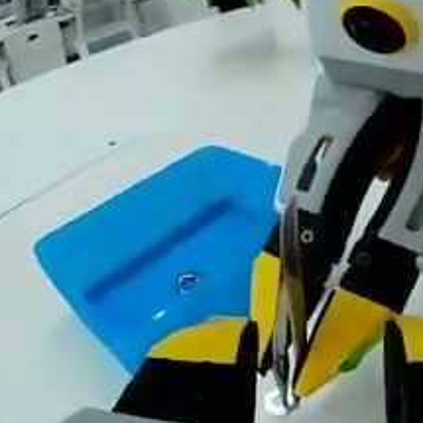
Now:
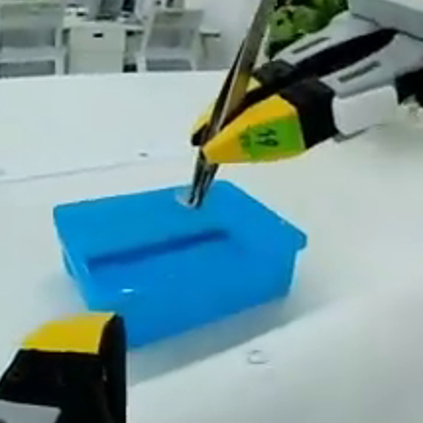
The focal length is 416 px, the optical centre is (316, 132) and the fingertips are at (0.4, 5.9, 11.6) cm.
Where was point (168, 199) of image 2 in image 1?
[157, 187]
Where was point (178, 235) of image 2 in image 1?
[178, 225]
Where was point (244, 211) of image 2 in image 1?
[239, 171]
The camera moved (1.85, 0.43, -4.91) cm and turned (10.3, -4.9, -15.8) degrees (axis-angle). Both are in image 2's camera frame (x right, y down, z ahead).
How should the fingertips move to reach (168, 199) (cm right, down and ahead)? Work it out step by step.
Same point in image 1: (157, 187)
Lens distortion: too large to triangulate
Estimated depth ≈ 34.0 cm
Right of the camera ≈ -12.8 cm
Down from the camera ≈ 5.8 cm
From the fingertips = (right, down, depth) − fingertips = (-12.8, 5.8, 34.0) − (0.4, 5.9, 11.6) = (-13.2, -0.1, 22.4) cm
Between the fingers? no
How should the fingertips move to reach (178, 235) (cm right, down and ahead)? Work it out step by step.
Same point in image 1: (178, 225)
Lens distortion: too large to triangulate
Estimated depth ≈ 35.0 cm
Right of the camera ≈ -12.4 cm
Down from the camera ≈ 9.2 cm
From the fingertips = (right, down, depth) − fingertips = (-12.4, 9.2, 35.0) − (0.4, 5.9, 11.6) = (-12.8, 3.3, 23.4) cm
Between the fingers? no
